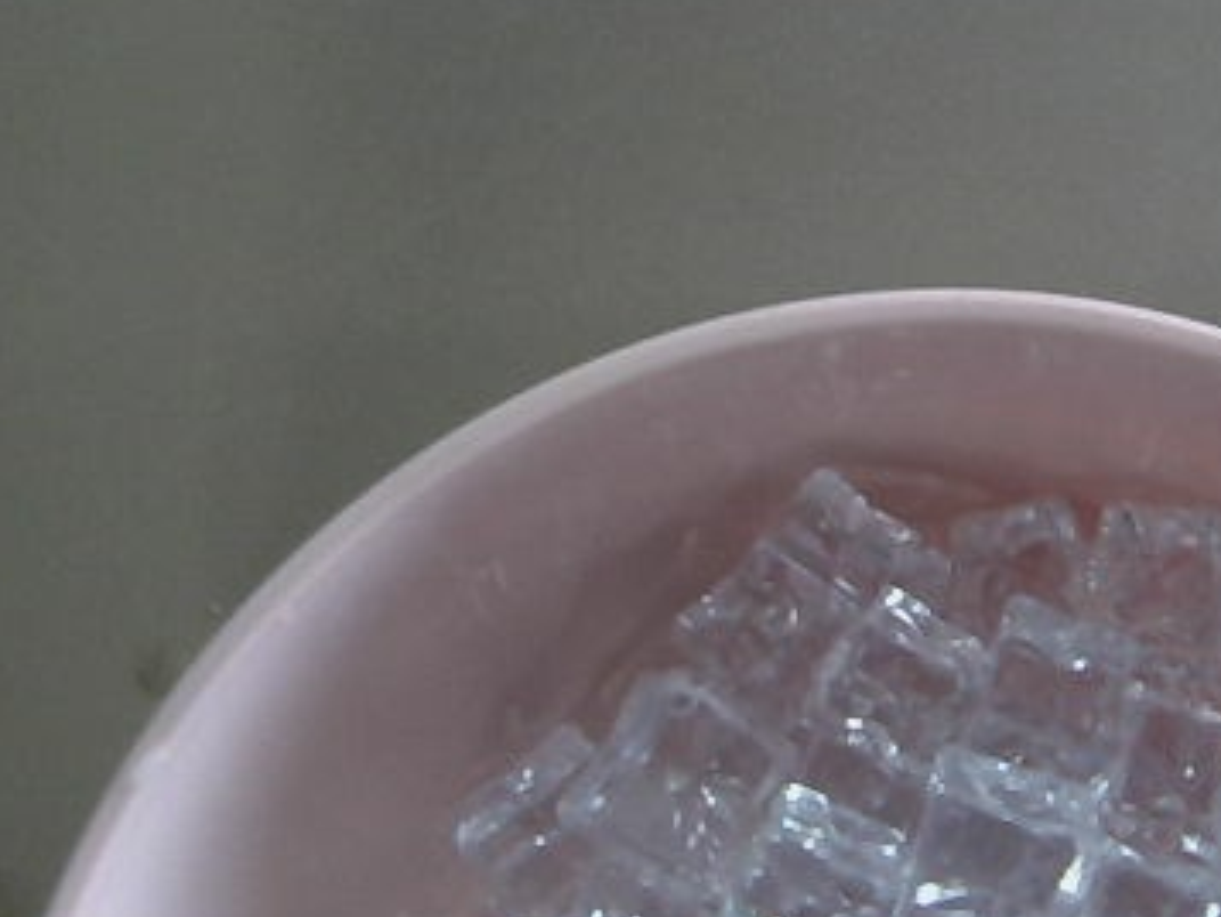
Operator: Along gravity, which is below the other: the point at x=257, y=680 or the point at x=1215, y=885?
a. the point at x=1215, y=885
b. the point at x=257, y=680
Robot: a
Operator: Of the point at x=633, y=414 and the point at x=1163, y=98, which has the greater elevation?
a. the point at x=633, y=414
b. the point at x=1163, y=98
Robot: a
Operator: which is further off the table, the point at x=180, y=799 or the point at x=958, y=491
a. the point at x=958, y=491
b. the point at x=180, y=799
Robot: b
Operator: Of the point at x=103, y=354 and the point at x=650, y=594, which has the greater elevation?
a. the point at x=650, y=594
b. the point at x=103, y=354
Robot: a
